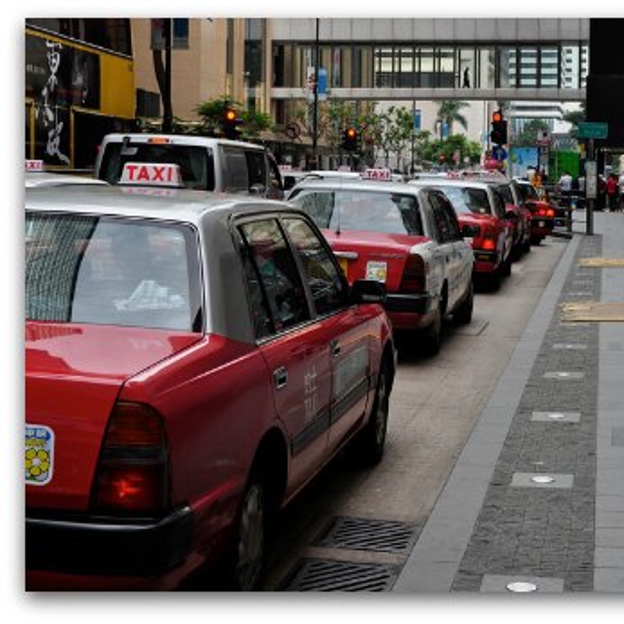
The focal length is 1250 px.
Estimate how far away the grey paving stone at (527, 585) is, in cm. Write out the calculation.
Edge pixels: (481, 583), (563, 585)
Actual span ~ 34.8 cm
Span in the image = sqrt((563 - 481)**2 + (585 - 583)**2) = 82 px
Distance = focal length * actual span / span in the image = 1250 * 34.8 / 82 = 530.5 cm
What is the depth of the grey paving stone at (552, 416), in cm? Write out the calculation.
Edge pixels: (531, 416), (580, 417)
Actual span ~ 35.3 cm
Span in the image = sqrt((580 - 531)**2 + (417 - 416)**2) = 49 px
Distance = focal length * actual span / span in the image = 1250 * 35.3 / 49 = 900.5 cm
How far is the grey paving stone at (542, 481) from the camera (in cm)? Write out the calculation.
Edge pixels: (511, 479), (574, 481)
Actual span ~ 35.2 cm
Span in the image = sqrt((574 - 511)**2 + (481 - 479)**2) = 63 px
Distance = focal length * actual span / span in the image = 1250 * 35.2 / 63 = 698.4 cm
